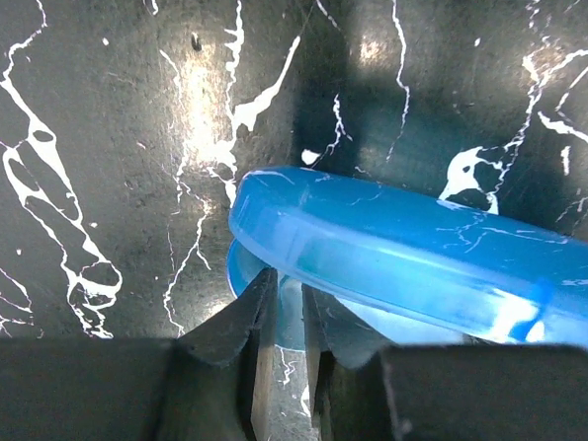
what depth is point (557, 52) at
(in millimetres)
120 mm
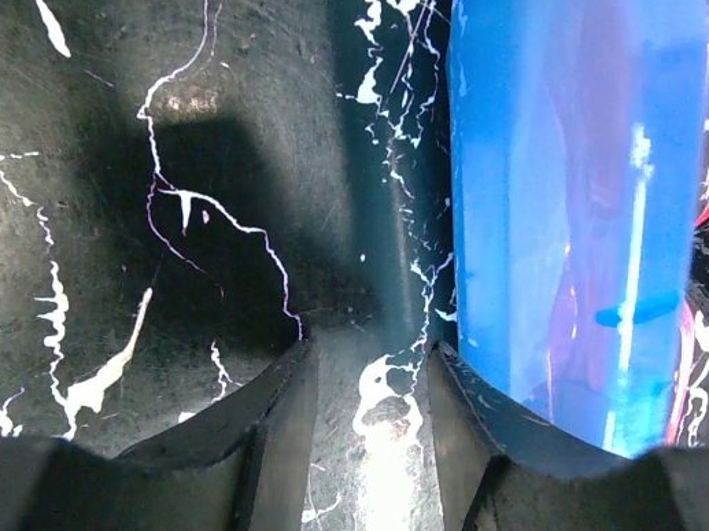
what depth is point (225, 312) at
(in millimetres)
138 mm
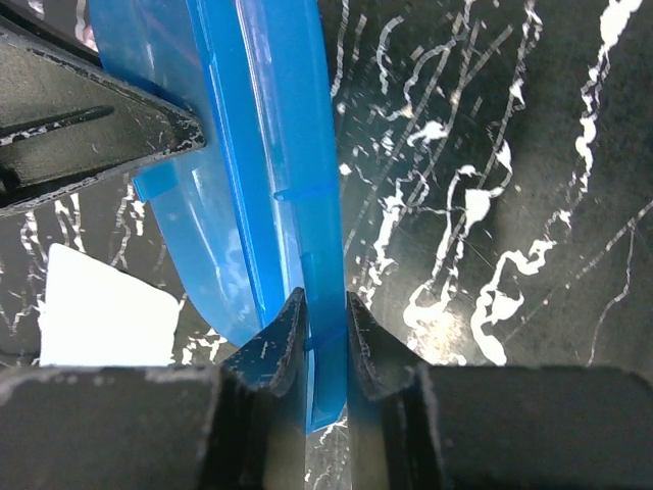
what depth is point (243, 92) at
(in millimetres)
132 mm
